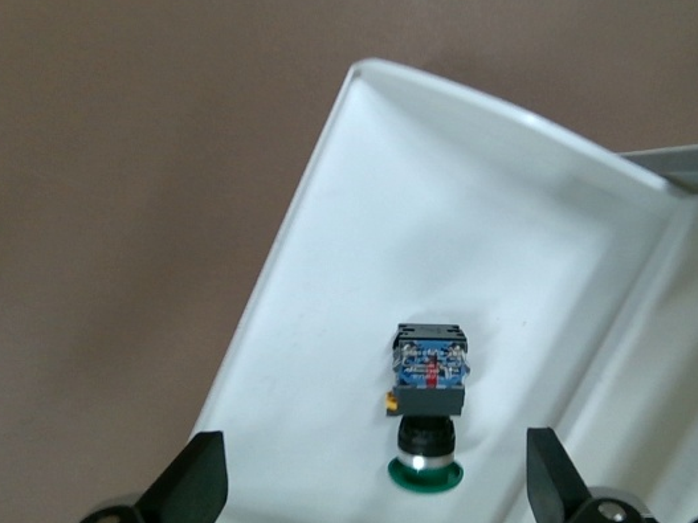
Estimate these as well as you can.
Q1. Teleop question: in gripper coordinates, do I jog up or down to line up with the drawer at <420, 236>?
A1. It's up in the gripper's frame.

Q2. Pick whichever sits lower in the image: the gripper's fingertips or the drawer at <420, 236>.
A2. The gripper's fingertips are lower in the image.

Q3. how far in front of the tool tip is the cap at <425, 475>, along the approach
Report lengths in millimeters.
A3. It's 88 millimeters.

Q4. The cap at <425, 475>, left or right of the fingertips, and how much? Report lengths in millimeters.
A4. About 20 millimeters to the right, I think.

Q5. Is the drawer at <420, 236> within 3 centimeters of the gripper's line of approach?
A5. no

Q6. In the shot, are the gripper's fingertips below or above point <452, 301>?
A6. The gripper's fingertips appear below point <452, 301> in the shot.

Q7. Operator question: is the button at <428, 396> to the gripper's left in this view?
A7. no

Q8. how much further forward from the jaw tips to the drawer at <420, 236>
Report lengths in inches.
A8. Roughly 4.2 inches.

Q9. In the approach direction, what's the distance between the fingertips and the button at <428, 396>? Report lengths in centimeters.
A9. Around 7.9 centimeters forward.

